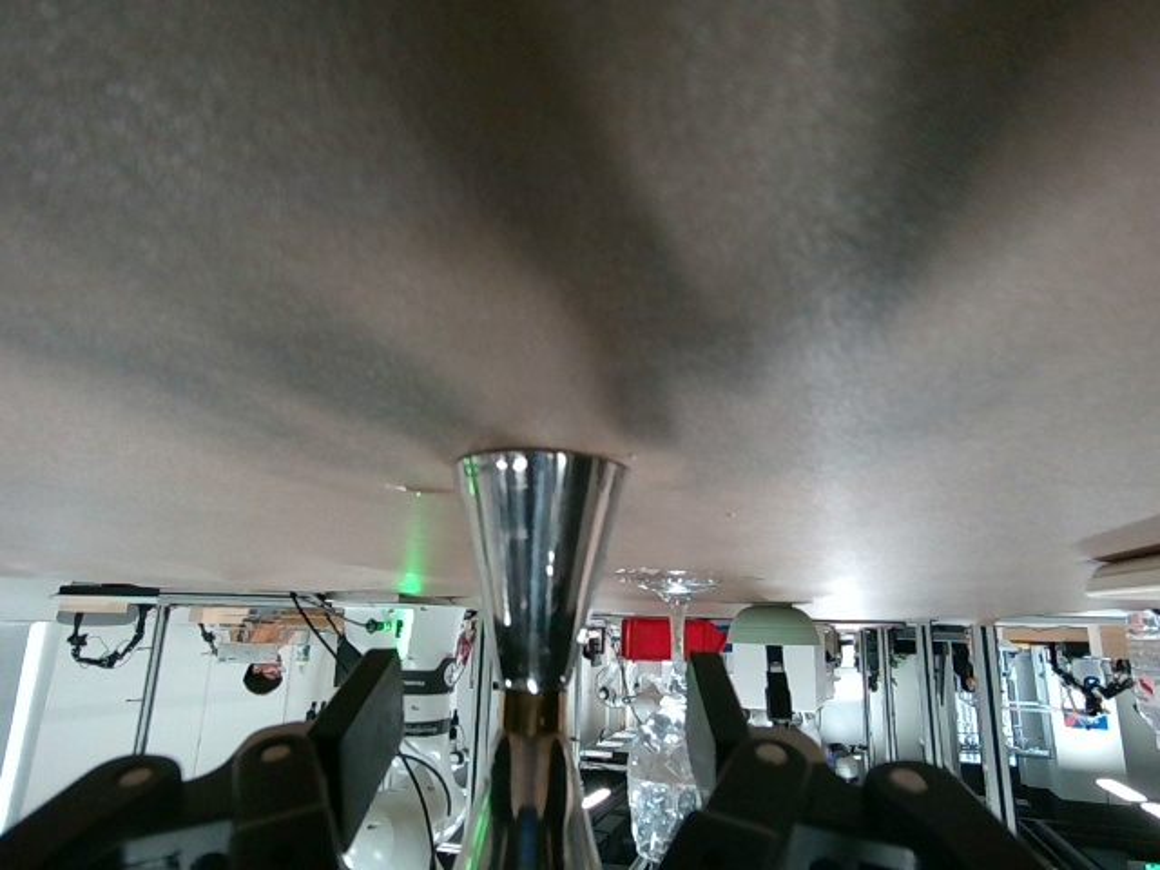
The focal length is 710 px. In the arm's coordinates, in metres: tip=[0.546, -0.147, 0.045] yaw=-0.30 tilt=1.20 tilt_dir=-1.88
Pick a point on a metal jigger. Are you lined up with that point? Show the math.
Metal jigger: at (537, 502)
Where the gripper would land if lowered straight down: (546, 483)
Offset right in the picture ~ 0.000 m
Offset up in the picture ~ 0.029 m (measured parallel to the ground, though from here the point appears below the landing spot)
Picture right, in the arm's axes = (cos(yaw), sin(yaw)) = (cos(-0.30), sin(-0.30)) = (0.955, -0.296)
Picture up, in the arm's axes = (-sin(yaw), cos(yaw)) = (0.296, 0.955)
Move = offset right * picture right + offset up * picture up = 0.000 * (0.955, -0.296) + 0.029 * (0.296, 0.955) = (0.009, 0.028) m
New position = tip + move = (0.546, -0.147) + (0.009, 0.028) = (0.555, -0.119) m
Length of the move = sqrt(0.009**2 + 0.028**2) = 0.029 m
Lined up (within 0.02 m)? 0.029 >= 0.02, so no
